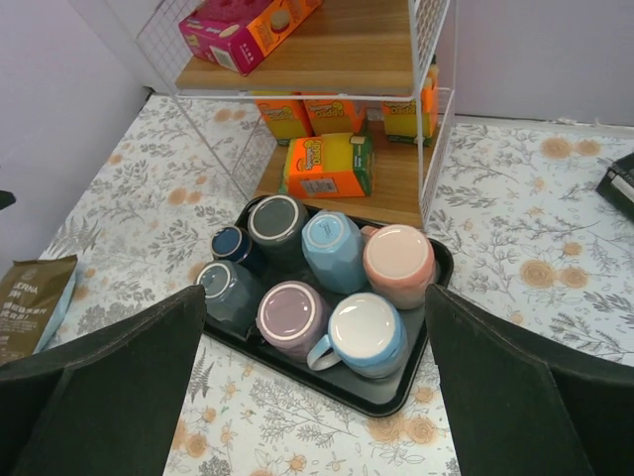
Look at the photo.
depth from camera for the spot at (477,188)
The z-distance from the camera to the spot at (477,188) is 56.7 centimetres.

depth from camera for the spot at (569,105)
The z-distance from the camera to the spot at (569,105) is 56.1 centimetres.

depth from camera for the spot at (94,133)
The z-distance from the camera to the spot at (94,133) is 86.9 centimetres.

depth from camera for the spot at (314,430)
The z-distance from the camera to the spot at (314,430) is 48.0 centimetres.

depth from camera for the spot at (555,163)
The z-distance from the camera to the spot at (555,163) is 55.1 centimetres.

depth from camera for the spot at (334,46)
The z-distance from the camera to the spot at (334,46) is 41.2 centimetres.

